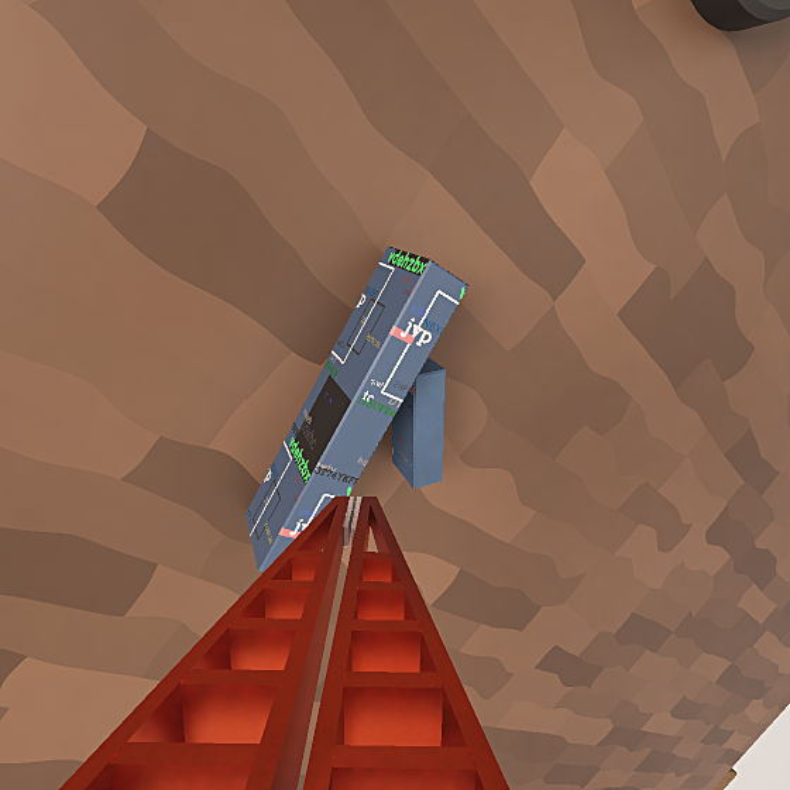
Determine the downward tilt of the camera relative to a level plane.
About 56°
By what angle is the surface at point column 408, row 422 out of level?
About 88°
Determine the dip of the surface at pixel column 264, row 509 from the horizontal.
About 90°
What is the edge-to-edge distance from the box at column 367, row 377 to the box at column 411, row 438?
About 0.6 centimeters
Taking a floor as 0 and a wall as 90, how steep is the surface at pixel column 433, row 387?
About 0°
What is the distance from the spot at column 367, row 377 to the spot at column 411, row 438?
About 4.7 centimeters
